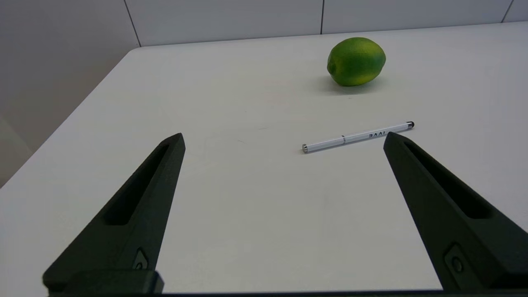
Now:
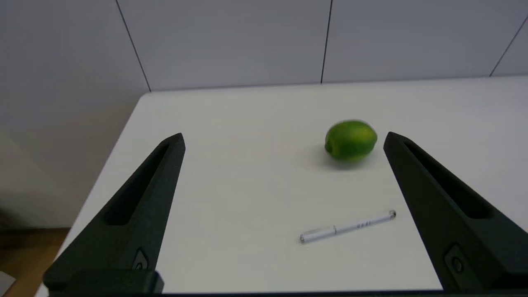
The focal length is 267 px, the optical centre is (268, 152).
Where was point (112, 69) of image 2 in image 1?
[100, 20]
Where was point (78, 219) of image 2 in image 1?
[46, 143]
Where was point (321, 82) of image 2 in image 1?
[321, 33]
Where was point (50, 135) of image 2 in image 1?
[36, 103]
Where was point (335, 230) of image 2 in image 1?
[344, 139]
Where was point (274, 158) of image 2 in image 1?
[272, 88]
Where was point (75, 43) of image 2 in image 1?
out of view
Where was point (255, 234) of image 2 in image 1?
[250, 147]
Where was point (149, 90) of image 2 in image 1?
[139, 45]
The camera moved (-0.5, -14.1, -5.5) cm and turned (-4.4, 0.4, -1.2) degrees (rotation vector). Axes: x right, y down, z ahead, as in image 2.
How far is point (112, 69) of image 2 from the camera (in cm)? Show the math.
Same point in image 1: (100, 20)
Lens distortion: small
Without the rotation = (100, 20) rotated by (4.4, -0.4, 1.2) degrees = (93, -11)
Parallax in y = -11 − 69 = -80 px
Pixels from centre = -11 − 152 = -163 px
Depth = (focal length × move down − pixels from centre × move ahead) ÷ parallax = (267 × (-14.1) − (-163) × (-5.5)) ÷ (-80) = (-3764.7 − 896.5) ÷ (-80) = -4661.2 ÷ (-80) = 58.3 cm
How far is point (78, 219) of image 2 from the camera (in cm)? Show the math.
Same point in image 1: (46, 143)
Lens distortion: small
Without the rotation = (46, 143) rotated by (4.4, -0.4, 1.2) degrees = (42, 118)
Parallax in y = 118 − 219 = -101 px
Pixels from centre = 118 − 152 = -34 px
Depth = (focal length × move down − pixels from centre × move ahead) ÷ parallax = (267 × (-14.1) − (-34) × (-5.5)) ÷ (-101) = (-3764.7 − 187) ÷ (-101) = -3951.7 ÷ (-101) = 39.1 cm
